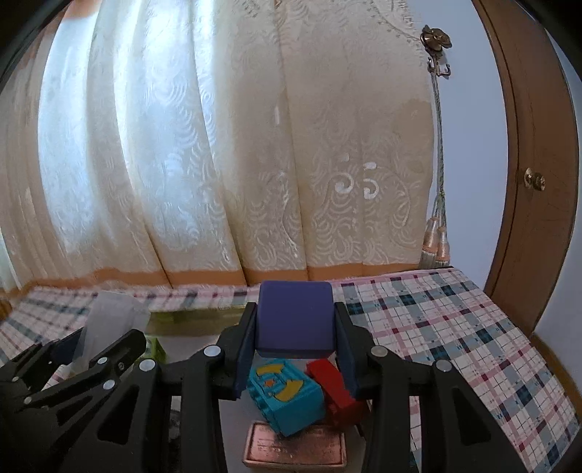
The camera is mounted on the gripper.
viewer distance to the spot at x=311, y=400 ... 5 in.
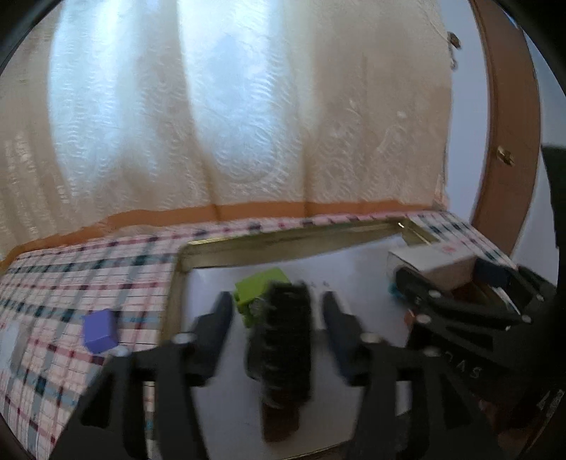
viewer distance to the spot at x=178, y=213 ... 13 in.
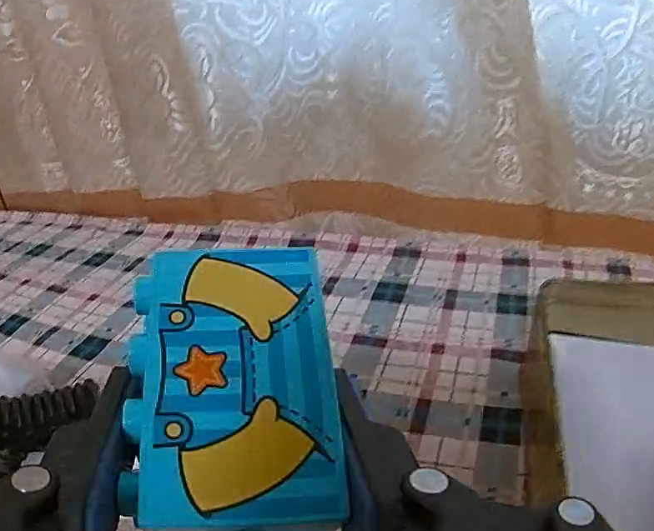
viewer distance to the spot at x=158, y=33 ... 14 in.
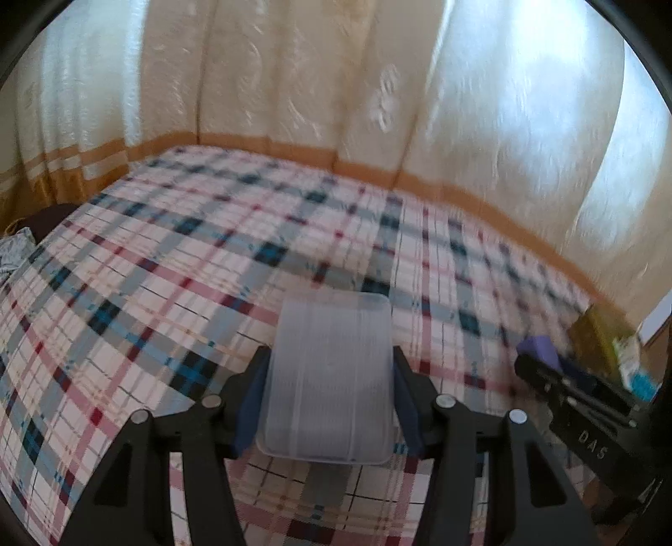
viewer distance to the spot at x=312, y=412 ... 4 in.
